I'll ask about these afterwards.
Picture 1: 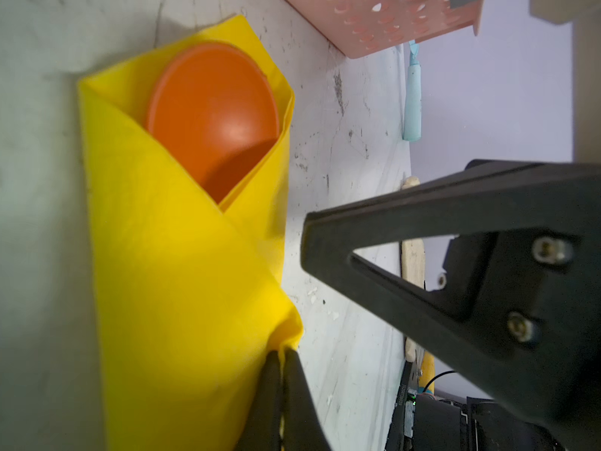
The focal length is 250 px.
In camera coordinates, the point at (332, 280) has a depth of 8.4 cm.
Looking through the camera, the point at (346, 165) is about 19.6 cm away.
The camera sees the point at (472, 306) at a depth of 9.4 cm.
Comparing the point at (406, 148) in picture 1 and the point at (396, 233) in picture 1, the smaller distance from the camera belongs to the point at (396, 233) in picture 1.
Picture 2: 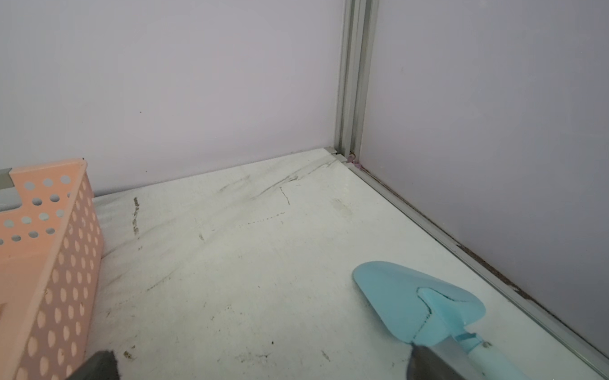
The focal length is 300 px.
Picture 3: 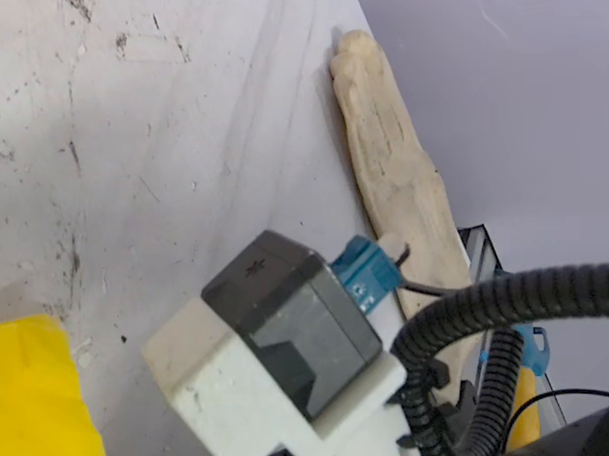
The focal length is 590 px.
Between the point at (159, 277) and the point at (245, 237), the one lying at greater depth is the point at (245, 237).
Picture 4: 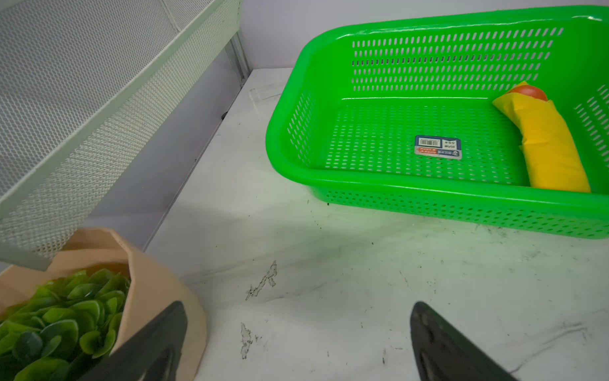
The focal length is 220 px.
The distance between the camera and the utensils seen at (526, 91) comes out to 29.6 cm.
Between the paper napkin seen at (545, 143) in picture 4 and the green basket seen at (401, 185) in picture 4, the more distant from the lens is the paper napkin.
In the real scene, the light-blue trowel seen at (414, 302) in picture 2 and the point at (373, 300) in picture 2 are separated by 2.7 cm, point to point.
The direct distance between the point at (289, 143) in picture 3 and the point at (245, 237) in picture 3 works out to 8.2 cm.
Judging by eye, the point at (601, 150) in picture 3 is 61.4 cm from the camera.
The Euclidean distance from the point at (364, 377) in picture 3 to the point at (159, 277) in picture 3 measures 11.4 cm.
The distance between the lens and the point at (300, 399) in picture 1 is 7.1 cm.
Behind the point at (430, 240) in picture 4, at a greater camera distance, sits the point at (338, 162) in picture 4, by 7.4 cm.
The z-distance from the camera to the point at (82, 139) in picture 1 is 5.2 cm.
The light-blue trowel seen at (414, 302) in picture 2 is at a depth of 22.7 cm.
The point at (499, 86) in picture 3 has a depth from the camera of 60.5 cm.
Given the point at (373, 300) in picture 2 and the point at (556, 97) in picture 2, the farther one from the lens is the point at (556, 97) in picture 2.
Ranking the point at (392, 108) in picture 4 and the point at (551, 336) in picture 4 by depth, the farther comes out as the point at (392, 108) in picture 4.
